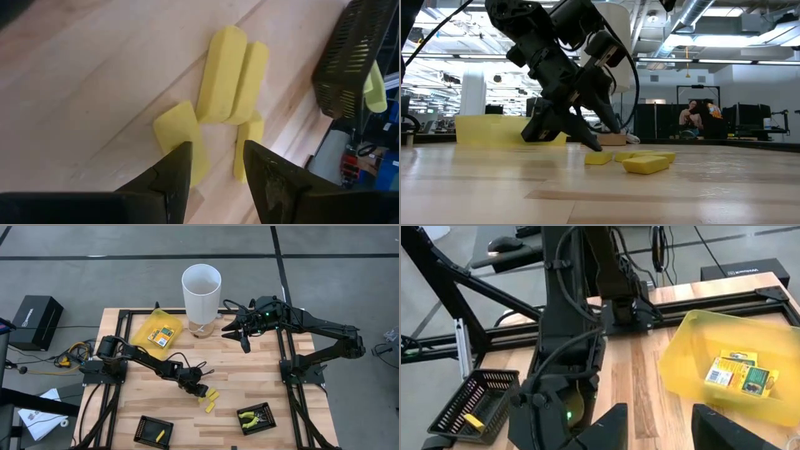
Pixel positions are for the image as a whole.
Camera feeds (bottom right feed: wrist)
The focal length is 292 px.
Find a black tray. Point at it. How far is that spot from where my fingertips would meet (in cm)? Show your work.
Where the fingertips would meet: at (661, 414), depth ≈ 10.9 cm
Black tray: at (477, 404), depth ≈ 59.3 cm
Forward = object depth - fingertip depth = 59.3 - 10.9 = 48.4 cm
Right of the fingertips ≈ -32.9 cm
Down from the fingertips ≈ 6.2 cm
Straight-line distance = sqrt(forward^2 + right^2 + down^2) = sqrt(48.4^2 + (-32.9)^2 + 6.2^2) = 58.9 cm
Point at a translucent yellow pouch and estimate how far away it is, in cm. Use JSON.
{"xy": [740, 378], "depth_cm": 52.1}
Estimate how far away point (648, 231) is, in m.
2.945
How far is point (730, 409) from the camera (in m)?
0.515
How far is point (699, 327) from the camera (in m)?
0.634
